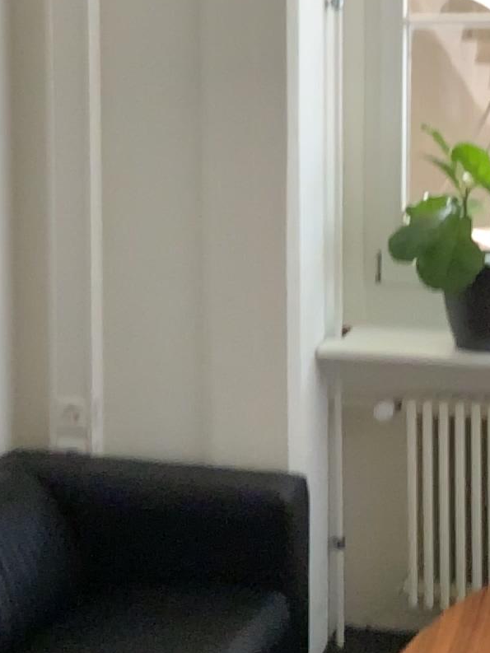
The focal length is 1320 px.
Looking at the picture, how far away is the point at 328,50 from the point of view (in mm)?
3856

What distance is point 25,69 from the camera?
3.54 m

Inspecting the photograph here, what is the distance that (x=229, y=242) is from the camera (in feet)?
11.6

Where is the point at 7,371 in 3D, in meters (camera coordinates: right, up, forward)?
(-0.64, -0.12, 3.69)

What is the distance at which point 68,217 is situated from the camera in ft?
11.8

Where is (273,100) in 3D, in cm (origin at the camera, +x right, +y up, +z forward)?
(7, 59, 340)

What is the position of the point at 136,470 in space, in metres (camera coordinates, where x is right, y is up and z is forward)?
(-0.27, -0.36, 3.46)

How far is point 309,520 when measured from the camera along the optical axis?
13.3 ft

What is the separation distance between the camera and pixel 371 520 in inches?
156

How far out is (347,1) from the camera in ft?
12.6

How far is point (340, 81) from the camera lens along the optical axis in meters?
3.89

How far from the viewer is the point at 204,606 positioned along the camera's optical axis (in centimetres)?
319
